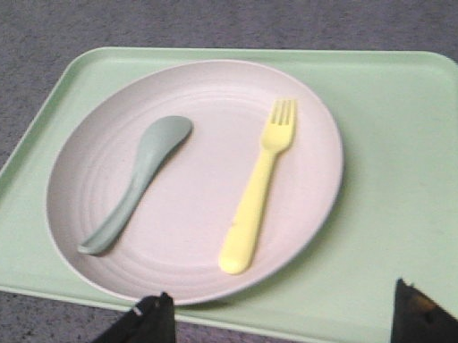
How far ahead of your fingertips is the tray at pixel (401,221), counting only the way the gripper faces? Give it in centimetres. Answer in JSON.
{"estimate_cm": 18.9}
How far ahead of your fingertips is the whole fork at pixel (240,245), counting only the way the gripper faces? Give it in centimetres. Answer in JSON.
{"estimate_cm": 18.0}
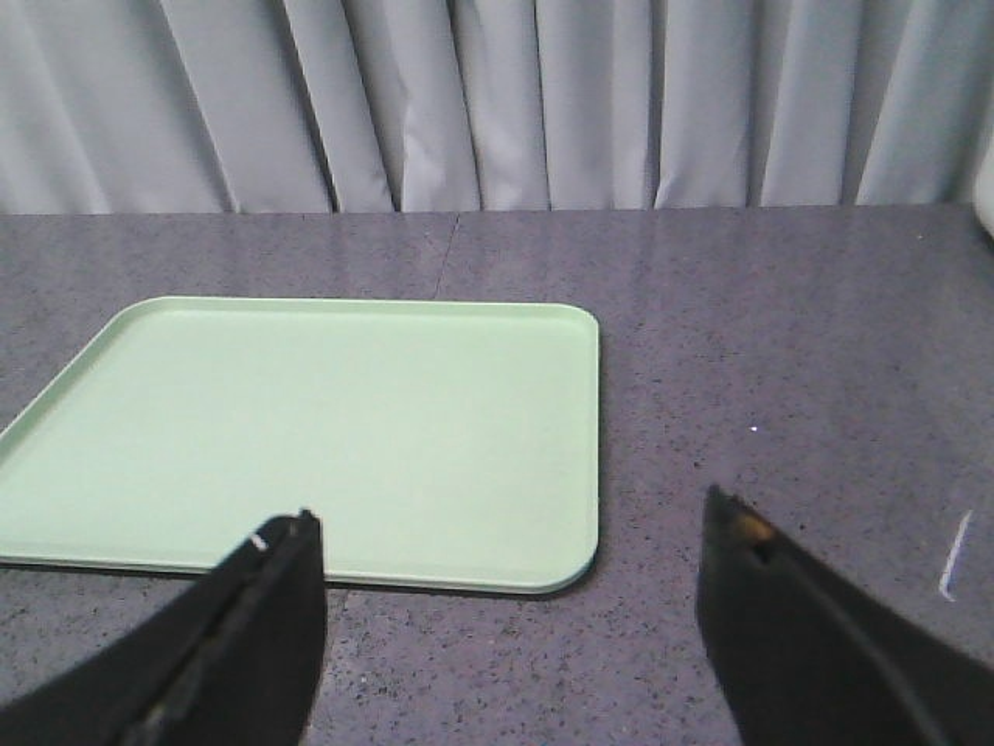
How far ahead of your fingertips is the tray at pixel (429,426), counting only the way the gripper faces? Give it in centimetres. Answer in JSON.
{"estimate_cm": 34.3}
